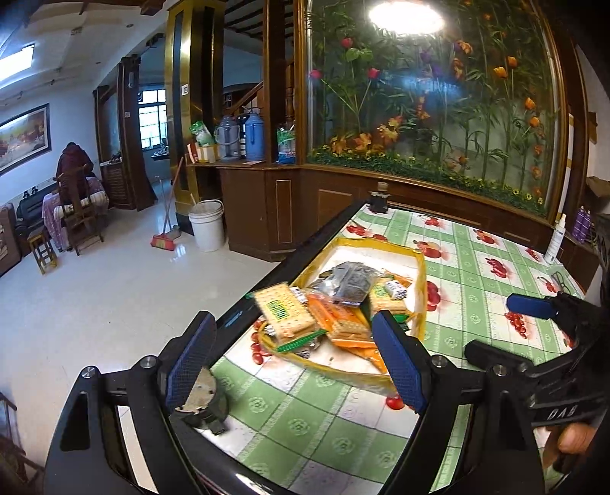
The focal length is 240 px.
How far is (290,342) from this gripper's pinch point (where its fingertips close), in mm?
123

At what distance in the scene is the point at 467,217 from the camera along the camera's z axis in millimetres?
1118

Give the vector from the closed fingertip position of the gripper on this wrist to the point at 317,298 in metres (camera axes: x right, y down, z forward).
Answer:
(0.031, 0.029, 0.173)

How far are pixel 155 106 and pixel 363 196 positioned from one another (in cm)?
525.0

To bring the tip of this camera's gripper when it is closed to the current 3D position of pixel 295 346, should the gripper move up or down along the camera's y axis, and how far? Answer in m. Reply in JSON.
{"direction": "down", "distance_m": 0.069}

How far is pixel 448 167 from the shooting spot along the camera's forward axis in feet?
3.686

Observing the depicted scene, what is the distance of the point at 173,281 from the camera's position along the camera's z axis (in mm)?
1601

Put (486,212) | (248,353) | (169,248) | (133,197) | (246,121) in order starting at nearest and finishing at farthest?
(248,353) < (486,212) < (246,121) < (169,248) < (133,197)

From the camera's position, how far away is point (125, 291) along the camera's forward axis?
4.823ft

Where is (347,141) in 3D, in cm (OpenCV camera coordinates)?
(33.9, -68.1, 134.7)

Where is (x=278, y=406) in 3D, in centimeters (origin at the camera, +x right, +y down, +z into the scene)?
(-1.7, 17.1, 21.5)

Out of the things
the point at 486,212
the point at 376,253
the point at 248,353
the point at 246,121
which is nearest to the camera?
the point at 248,353

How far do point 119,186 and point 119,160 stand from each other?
0.428m

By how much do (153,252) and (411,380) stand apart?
7.701 feet

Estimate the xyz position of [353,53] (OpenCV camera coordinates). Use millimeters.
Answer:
(367, -1208, 1030)

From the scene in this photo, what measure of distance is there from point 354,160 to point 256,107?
878mm

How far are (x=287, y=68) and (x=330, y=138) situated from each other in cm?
66.9

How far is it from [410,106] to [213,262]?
5.903ft

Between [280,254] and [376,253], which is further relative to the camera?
[280,254]

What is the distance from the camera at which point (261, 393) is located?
229 mm

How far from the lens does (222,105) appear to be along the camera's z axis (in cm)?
185.9

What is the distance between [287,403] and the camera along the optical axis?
21.9 centimetres

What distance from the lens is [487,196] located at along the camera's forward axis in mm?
1024

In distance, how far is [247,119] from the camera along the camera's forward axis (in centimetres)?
150.3

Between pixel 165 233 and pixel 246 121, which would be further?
pixel 165 233

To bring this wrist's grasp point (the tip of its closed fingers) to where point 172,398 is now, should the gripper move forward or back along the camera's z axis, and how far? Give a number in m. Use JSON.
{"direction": "back", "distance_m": 0.071}
